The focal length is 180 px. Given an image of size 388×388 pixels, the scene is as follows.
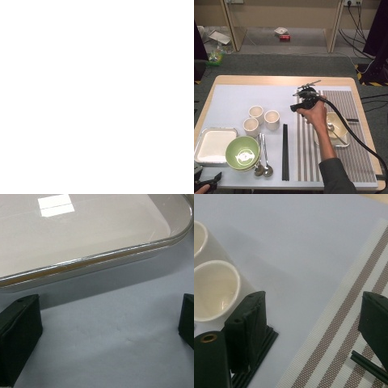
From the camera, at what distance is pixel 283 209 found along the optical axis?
11.19 inches

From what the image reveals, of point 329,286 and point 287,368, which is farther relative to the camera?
point 329,286

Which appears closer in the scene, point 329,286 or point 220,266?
point 220,266

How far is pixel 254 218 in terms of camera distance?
0.942 ft

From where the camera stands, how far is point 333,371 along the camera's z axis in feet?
0.618

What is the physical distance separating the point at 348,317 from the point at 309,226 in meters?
0.146

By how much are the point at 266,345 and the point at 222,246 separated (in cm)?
16.9

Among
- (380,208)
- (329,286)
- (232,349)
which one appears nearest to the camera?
(232,349)

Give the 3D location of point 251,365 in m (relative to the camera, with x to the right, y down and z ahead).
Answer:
(-0.016, 0.031, 0.074)

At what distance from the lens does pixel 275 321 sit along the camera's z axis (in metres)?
0.220

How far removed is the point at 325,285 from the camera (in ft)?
0.741

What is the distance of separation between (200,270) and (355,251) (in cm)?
19.1

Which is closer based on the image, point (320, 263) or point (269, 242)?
point (320, 263)

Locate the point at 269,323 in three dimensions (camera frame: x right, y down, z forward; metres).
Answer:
(-0.026, 0.040, 0.220)

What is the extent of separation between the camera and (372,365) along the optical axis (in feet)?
0.586

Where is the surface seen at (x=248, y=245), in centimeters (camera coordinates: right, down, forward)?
(-6.4, -6.9, 26.9)

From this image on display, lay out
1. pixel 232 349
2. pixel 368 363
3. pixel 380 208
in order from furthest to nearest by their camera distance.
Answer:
pixel 380 208 > pixel 368 363 > pixel 232 349

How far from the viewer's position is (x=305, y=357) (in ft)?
0.650

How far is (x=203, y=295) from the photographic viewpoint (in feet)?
0.637

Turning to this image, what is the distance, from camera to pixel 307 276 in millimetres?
235

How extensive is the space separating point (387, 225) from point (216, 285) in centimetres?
24.2

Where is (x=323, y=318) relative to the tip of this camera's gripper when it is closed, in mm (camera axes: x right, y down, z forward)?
(26, 26, 99)

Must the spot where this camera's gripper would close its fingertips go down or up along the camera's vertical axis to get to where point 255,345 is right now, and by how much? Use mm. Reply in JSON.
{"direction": "down", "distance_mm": 17}

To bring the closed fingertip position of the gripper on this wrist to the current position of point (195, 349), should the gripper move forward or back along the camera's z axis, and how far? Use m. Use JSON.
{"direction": "back", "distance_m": 0.051}

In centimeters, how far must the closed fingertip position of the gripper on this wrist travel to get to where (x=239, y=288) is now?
8.2

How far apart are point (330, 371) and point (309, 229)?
19.5cm

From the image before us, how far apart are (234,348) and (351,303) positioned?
171mm
